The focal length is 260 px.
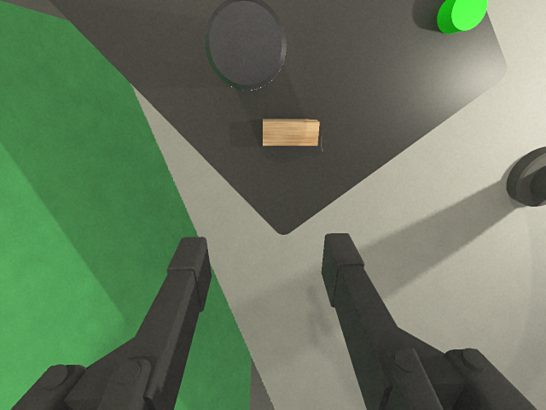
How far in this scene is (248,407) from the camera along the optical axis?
1509 millimetres

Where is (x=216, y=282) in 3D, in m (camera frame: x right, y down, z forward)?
(-0.317, 0.431, 1.479)

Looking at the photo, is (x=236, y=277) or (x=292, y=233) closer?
(x=292, y=233)

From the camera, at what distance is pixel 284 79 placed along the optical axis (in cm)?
33.4

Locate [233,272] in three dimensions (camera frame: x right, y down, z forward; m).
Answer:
(-0.069, 0.117, 0.463)

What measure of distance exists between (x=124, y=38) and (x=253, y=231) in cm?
30.0

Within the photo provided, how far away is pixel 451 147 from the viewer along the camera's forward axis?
0.382 metres

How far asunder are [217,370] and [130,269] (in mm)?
736

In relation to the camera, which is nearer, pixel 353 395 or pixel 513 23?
pixel 513 23

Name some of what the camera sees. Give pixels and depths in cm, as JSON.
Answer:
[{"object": "can", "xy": [246, 43], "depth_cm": 21.2}, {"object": "cylinder", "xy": [461, 14], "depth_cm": 29.0}, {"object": "block", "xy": [290, 131], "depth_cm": 33.9}]

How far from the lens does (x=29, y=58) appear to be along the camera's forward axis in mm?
616

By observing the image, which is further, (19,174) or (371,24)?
(19,174)

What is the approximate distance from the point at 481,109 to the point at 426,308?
370mm

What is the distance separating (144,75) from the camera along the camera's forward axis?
326mm

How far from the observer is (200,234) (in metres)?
0.427

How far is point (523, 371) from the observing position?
0.623 meters

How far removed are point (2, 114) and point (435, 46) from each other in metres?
0.759

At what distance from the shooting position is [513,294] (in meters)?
0.513
